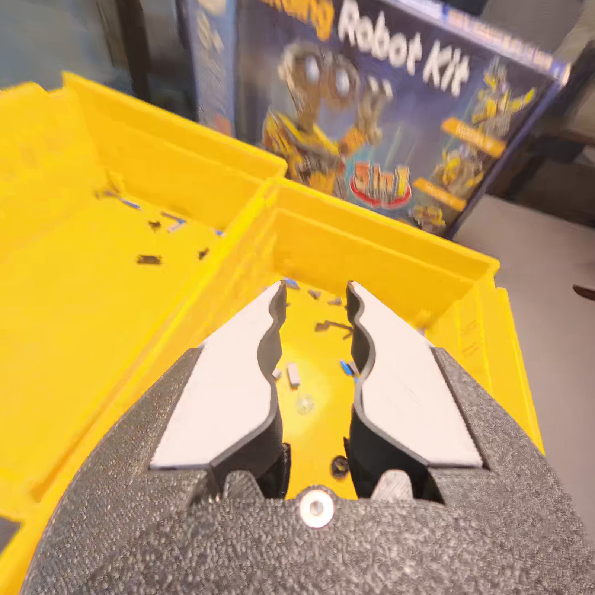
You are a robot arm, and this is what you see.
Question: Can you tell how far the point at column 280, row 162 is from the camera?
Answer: 28.7 cm or so.

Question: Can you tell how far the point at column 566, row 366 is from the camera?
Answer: 25.3 cm or so.

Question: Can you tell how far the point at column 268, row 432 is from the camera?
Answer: 6.9 cm or so.

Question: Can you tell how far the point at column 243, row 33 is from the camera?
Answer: 28.0 cm or so.

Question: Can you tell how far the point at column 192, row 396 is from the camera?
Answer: 7.8 cm or so.

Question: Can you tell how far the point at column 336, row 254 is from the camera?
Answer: 29.7 cm or so.

